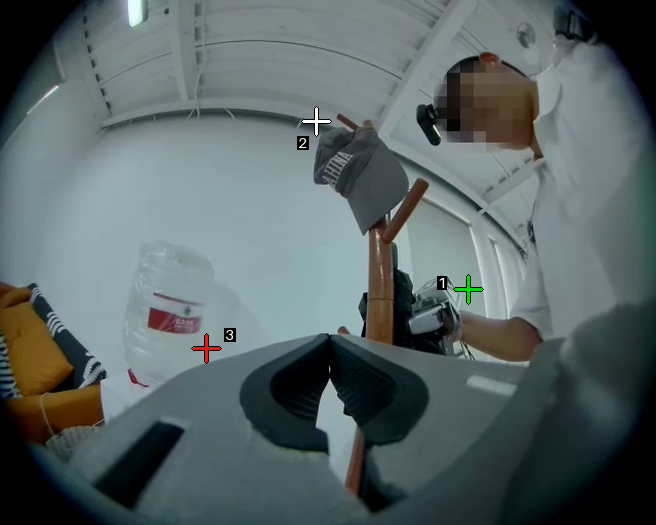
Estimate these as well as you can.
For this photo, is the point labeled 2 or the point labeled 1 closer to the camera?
The point labeled 2

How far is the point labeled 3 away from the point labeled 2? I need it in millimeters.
About 1755 mm

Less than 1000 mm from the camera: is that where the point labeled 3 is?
Yes

